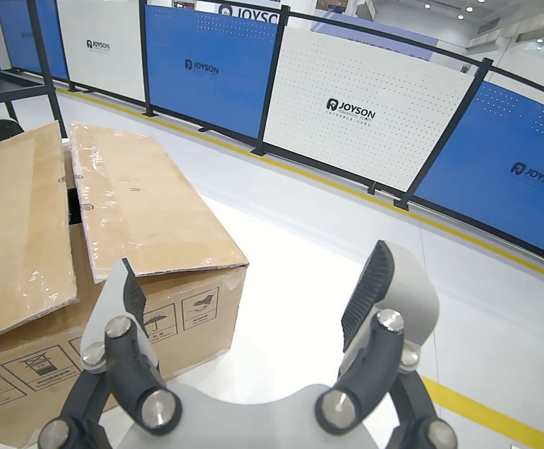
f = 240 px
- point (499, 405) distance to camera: 35 inches
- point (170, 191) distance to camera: 10 inches
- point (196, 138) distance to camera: 93 inches
